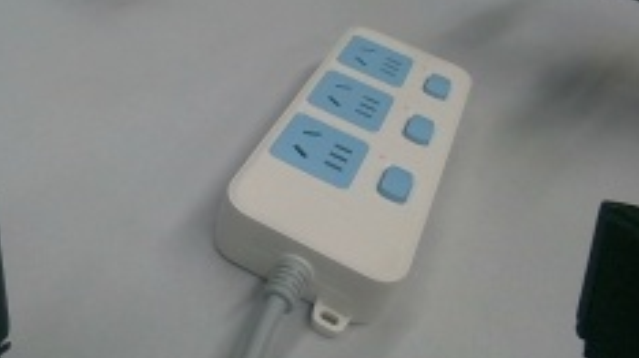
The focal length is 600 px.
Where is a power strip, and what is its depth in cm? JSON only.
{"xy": [337, 181], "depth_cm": 23.0}
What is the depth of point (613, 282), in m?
0.075
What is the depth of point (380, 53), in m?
0.305
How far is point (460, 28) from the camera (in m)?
0.409
